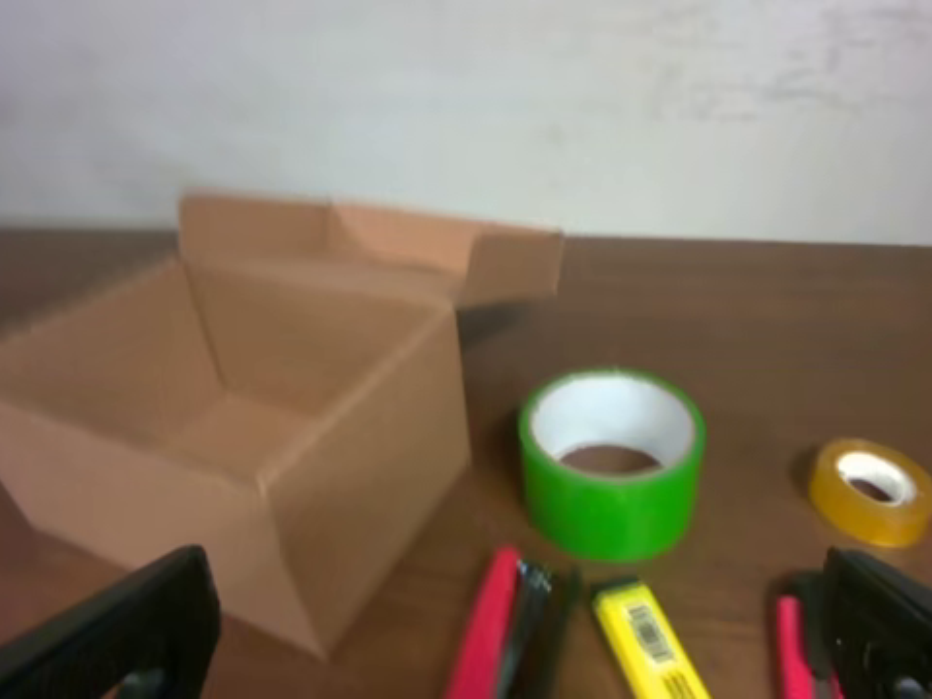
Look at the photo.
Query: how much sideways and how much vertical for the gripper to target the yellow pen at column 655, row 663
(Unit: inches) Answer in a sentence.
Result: Along its own axes, the gripper should go toward the yellow pen at column 655, row 663 by 2.0 in to the right and 5.4 in down.
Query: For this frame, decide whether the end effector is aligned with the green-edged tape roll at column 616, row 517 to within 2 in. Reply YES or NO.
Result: NO
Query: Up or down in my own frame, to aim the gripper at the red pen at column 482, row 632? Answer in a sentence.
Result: To aim directly at the red pen at column 482, row 632, the end effector must shift, in its own frame, down.
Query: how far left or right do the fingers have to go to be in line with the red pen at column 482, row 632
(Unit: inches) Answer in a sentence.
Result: The side offset from the fingertips to the red pen at column 482, row 632 works out to 0.6 in to the left.
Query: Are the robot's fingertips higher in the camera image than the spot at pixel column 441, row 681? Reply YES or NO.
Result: YES.
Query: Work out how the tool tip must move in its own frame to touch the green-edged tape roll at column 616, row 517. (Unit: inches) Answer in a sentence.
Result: Measured from the fingertips in the tool frame, the green-edged tape roll at column 616, row 517 lies 1.6 in to the right, 4.5 in down and 6.0 in forward.
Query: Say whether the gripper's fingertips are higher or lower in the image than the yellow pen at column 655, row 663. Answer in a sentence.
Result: In the image, the gripper's fingertips appear higher than the yellow pen at column 655, row 663.
